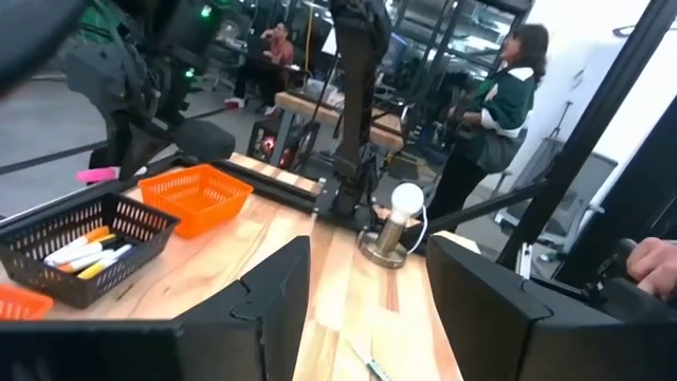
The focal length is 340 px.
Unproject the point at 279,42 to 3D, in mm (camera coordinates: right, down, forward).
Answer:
(-674, -1668, 3778)

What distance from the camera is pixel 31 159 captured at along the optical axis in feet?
6.770

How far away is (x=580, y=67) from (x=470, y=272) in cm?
437.3

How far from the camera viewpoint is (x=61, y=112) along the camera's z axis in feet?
9.105

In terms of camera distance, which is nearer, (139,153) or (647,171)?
(139,153)

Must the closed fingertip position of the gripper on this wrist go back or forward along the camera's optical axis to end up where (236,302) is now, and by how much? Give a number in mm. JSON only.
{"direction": "back", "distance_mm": 45}

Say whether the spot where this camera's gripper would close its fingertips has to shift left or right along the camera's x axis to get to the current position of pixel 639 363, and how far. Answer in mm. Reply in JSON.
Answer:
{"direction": "right", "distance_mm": 25}

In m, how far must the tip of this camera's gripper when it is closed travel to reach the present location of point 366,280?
0.484

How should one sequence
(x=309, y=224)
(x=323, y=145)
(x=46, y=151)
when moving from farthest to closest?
(x=323, y=145), (x=46, y=151), (x=309, y=224)

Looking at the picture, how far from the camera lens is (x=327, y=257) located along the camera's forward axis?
599mm

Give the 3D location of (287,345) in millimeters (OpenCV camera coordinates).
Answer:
(-12, 35, 78)

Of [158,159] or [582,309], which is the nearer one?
[582,309]

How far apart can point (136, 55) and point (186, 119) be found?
67mm

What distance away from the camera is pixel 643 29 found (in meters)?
0.541

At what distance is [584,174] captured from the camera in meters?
2.208

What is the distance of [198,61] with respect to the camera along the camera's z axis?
333 millimetres

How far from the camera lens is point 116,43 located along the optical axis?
283mm

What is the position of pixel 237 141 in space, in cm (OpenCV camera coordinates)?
(-102.0, -51.8, 338.5)

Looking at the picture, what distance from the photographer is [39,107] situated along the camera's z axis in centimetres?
272.1

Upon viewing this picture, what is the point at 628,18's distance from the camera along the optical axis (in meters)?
3.317

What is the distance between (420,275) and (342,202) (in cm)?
21.1

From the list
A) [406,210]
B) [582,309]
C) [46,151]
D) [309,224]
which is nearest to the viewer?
[582,309]

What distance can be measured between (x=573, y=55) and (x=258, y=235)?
13.383ft

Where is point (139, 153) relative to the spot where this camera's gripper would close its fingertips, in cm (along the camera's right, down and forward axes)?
(-21.7, -6.0, 24.0)

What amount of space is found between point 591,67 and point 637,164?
169.3 cm

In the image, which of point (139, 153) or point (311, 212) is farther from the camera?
point (311, 212)

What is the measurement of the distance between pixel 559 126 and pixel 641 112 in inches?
44.98
